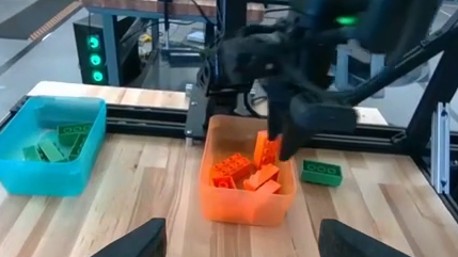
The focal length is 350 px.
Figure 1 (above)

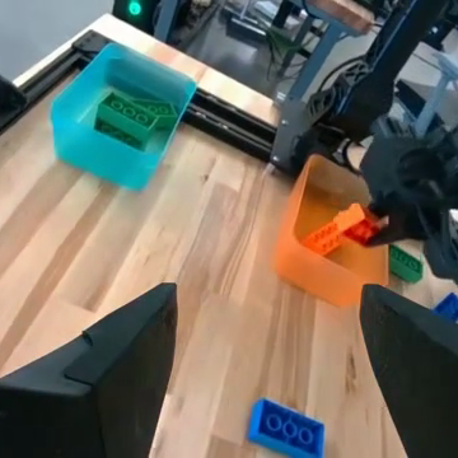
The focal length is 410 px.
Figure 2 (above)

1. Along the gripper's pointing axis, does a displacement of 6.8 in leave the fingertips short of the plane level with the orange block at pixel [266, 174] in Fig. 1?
Yes.
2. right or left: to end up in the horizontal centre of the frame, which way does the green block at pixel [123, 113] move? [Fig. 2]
right
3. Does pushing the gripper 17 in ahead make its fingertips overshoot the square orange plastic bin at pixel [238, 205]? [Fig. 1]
Yes.
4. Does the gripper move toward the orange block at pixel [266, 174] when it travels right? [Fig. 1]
Yes.
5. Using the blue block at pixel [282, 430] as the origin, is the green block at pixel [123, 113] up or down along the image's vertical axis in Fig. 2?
up
